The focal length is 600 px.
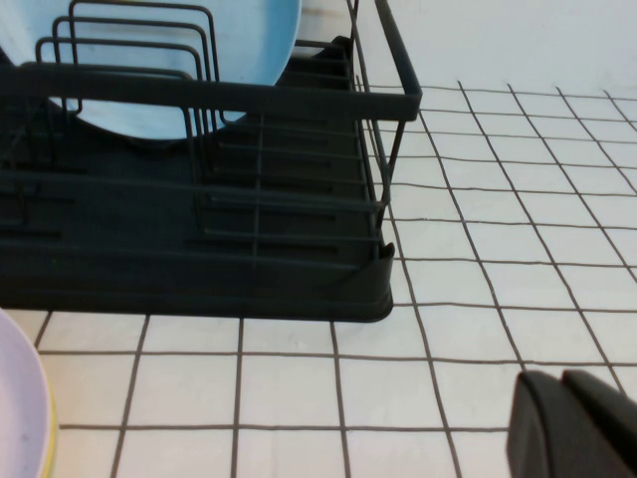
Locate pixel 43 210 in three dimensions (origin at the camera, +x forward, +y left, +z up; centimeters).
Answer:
(37.5, 16.5, 2.2)

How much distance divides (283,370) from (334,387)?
29 millimetres

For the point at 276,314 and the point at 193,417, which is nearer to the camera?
the point at 193,417

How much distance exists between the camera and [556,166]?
0.52 metres

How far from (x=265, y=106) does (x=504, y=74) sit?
1.418ft

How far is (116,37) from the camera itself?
393 mm

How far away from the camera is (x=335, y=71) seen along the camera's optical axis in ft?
1.72

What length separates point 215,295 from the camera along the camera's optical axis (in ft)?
1.15

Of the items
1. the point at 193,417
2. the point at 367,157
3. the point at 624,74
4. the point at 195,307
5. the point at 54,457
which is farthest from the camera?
the point at 624,74

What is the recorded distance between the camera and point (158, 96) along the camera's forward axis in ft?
0.81

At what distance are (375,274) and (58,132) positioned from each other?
250 mm

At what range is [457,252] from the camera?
1.373ft

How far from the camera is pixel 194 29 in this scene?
0.39 meters

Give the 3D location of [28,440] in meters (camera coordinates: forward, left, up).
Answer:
(0.257, 0.120, -0.083)

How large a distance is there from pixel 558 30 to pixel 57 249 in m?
0.50

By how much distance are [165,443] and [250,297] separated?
9.6cm

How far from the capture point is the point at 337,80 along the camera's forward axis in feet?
1.68

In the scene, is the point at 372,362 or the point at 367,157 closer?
the point at 372,362

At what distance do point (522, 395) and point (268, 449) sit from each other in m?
0.20

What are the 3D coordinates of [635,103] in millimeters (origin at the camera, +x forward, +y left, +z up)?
(625, -335, 148)

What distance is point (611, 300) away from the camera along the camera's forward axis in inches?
15.74

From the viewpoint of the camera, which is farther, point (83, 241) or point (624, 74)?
point (624, 74)

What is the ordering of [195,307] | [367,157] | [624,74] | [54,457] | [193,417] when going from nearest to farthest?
1. [54,457]
2. [193,417]
3. [195,307]
4. [367,157]
5. [624,74]
